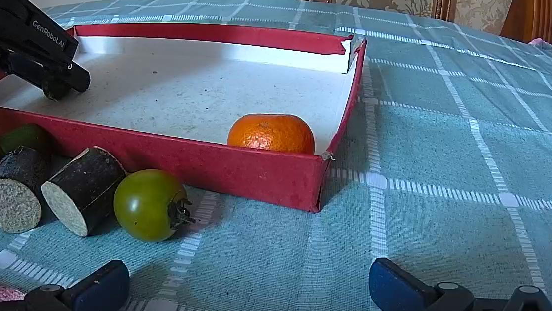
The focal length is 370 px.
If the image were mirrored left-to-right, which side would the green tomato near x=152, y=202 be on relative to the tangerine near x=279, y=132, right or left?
right
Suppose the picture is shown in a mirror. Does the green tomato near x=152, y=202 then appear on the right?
yes
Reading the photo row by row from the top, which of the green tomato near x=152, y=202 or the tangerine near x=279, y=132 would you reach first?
the tangerine
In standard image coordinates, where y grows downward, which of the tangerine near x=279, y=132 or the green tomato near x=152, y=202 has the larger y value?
the green tomato
